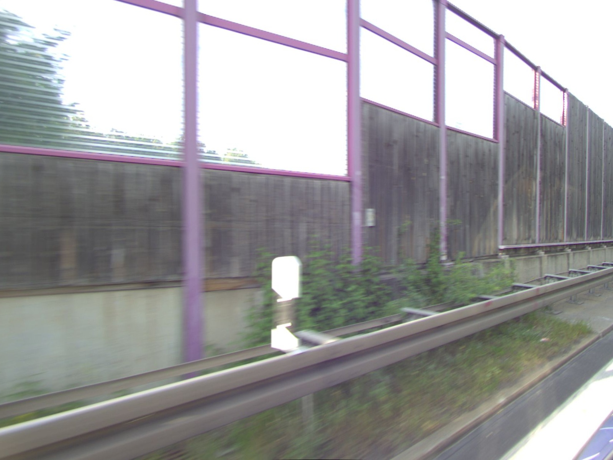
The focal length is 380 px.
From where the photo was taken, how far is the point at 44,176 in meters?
3.35

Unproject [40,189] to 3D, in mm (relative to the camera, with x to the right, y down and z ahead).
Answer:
(-2241, -329, 3285)

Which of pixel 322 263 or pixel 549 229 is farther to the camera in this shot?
pixel 549 229

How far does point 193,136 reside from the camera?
3.86m

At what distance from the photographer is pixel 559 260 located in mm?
8922

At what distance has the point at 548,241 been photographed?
8.58 metres

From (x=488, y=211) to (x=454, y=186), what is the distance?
1.24 meters

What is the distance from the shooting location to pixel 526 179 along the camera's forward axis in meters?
7.97

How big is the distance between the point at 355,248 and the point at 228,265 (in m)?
1.62

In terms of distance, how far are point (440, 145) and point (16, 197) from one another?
536 cm

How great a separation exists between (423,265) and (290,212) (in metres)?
2.49

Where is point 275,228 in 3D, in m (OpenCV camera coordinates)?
(-0.35, -0.02, 4.31)

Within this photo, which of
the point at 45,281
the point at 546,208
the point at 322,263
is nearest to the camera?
the point at 45,281

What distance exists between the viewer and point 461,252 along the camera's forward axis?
248 inches

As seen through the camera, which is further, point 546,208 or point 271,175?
point 546,208

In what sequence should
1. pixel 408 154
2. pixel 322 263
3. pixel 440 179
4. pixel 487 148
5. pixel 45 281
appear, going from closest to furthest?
pixel 45 281
pixel 322 263
pixel 408 154
pixel 440 179
pixel 487 148

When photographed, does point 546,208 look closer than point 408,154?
No

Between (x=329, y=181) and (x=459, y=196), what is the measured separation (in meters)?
2.86

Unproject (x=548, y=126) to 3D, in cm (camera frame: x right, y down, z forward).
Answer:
(568, -234, 872)

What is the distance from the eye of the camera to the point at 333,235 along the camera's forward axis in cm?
462

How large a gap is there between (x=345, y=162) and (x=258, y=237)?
1477mm

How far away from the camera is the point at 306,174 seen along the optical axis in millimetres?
4435

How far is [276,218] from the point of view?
4.27 metres
